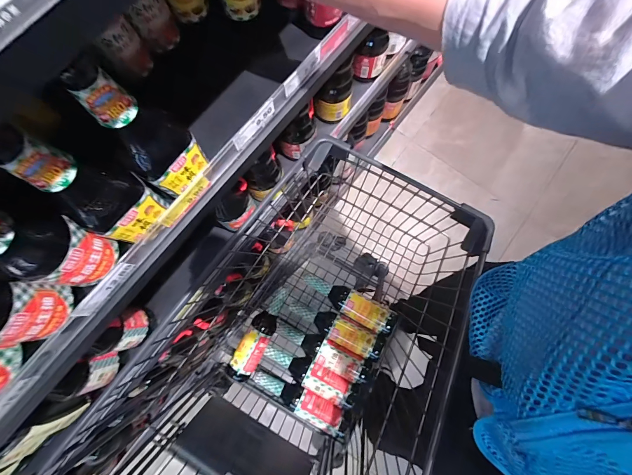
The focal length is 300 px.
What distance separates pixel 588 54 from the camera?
0.21 metres

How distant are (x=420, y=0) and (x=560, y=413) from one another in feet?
1.25

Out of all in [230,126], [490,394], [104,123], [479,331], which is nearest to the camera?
[104,123]

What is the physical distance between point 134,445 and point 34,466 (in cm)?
39.8

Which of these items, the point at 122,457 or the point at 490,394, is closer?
the point at 490,394

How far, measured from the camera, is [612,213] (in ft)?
0.77

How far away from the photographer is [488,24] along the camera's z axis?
0.27 meters

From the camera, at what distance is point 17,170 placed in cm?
25.8

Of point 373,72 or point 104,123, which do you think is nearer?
point 104,123

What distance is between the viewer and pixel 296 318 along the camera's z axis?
0.82m

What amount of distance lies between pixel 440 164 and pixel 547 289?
124.4 centimetres

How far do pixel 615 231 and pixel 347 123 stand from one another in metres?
0.72

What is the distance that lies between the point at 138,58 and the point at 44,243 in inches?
12.22

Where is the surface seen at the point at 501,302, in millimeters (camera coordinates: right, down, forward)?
(246, 86, 396)

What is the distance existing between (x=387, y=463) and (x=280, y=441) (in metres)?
0.25

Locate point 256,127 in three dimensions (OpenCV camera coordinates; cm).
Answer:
(-9.4, -17.5, 47.5)

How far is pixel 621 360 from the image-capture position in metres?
0.18

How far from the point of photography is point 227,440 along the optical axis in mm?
591

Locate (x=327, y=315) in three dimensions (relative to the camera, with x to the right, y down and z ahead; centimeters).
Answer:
(3.1, 20.1, 77.0)

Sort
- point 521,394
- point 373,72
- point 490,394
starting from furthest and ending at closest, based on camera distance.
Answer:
1. point 373,72
2. point 490,394
3. point 521,394

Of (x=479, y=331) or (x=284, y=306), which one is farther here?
(x=284, y=306)

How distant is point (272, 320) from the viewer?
2.539 ft

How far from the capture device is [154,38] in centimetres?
48.0
